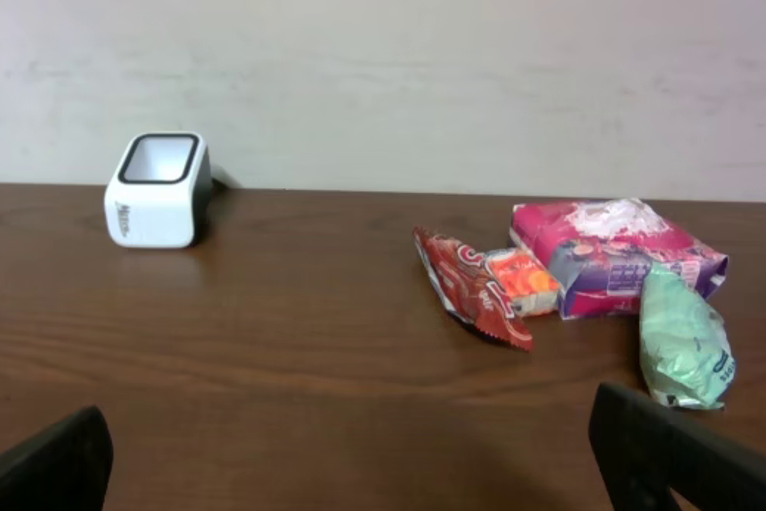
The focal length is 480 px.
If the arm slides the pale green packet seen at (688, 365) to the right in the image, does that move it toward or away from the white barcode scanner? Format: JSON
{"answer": "away from"}

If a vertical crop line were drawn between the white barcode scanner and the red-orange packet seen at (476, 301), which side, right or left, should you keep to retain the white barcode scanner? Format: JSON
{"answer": "left"}

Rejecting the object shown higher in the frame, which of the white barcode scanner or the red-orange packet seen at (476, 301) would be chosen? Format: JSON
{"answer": "the red-orange packet"}

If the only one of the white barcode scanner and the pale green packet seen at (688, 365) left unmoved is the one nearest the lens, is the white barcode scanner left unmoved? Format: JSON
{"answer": "no"}

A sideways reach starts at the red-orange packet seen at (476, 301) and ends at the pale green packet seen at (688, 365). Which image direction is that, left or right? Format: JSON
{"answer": "right"}

